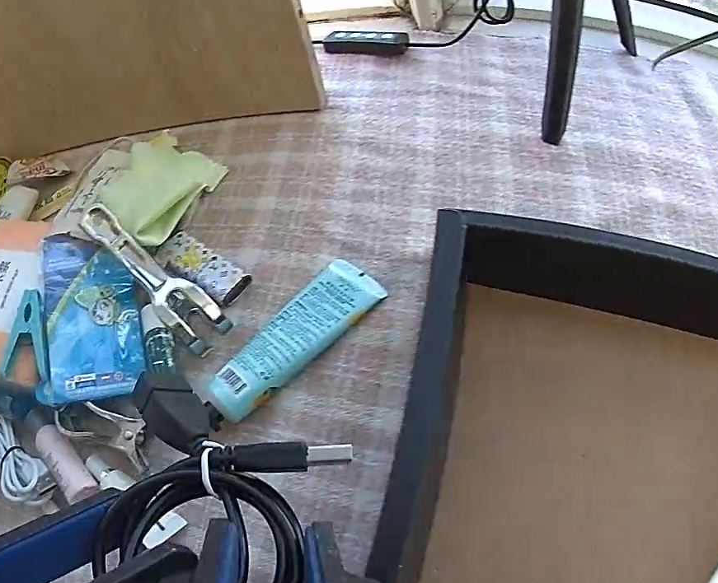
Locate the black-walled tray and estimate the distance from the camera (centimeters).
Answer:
(441, 381), 18.5 centimeters

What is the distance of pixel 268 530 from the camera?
0.691ft

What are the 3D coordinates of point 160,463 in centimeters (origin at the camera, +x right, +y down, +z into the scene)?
(-10.2, 8.7, 23.5)

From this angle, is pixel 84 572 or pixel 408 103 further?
pixel 408 103

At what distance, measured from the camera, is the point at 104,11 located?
29.2 centimetres

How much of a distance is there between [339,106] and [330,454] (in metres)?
0.276

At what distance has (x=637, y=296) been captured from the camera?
0.218 m

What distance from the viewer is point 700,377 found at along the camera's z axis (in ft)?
0.687

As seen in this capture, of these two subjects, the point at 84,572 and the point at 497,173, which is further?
the point at 497,173

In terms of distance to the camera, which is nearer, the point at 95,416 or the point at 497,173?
the point at 95,416

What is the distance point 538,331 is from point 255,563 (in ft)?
0.569

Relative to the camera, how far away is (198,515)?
0.719ft

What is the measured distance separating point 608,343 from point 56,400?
0.927 feet

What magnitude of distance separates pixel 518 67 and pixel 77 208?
320mm

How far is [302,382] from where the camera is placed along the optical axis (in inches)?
9.67

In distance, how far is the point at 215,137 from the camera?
35.7cm

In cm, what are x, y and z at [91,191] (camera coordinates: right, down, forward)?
(-16.8, -7.3, 29.4)

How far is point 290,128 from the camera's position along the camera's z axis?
34.3cm
